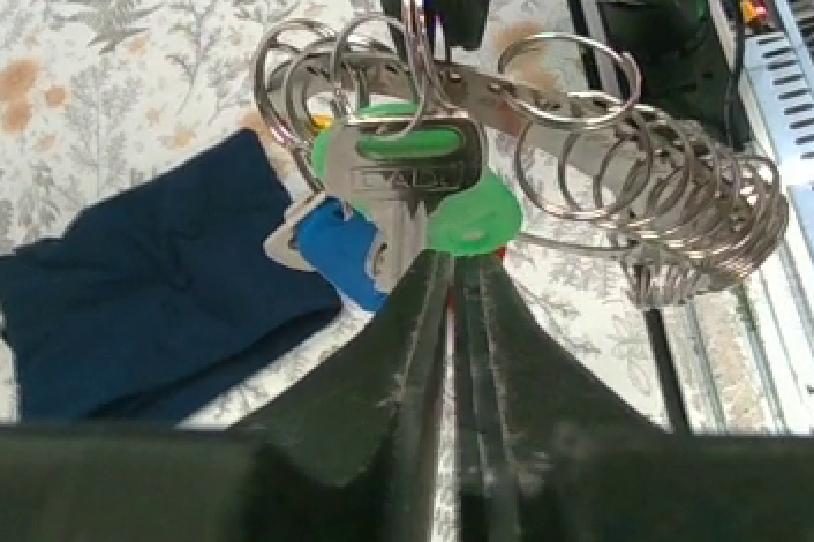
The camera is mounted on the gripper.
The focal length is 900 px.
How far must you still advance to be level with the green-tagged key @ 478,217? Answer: The green-tagged key @ 478,217: 0.010 meters.
